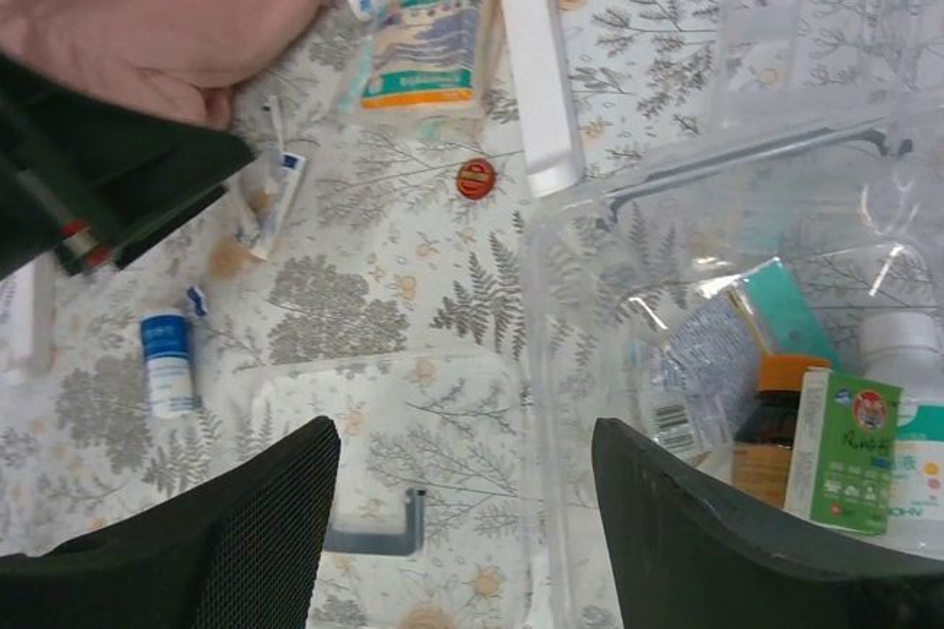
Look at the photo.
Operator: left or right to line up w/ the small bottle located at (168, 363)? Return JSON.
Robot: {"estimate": "left"}
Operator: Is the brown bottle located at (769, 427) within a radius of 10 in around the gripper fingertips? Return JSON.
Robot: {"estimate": true}
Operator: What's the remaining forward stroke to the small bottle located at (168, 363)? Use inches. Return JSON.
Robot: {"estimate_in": 8.4}
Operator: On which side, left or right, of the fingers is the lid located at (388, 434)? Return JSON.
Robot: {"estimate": "left"}
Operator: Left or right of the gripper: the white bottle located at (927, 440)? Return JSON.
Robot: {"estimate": "right"}
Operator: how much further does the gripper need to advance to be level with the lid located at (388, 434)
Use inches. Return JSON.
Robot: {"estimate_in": 5.4}
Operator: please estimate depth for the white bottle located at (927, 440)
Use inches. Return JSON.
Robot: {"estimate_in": 9.3}
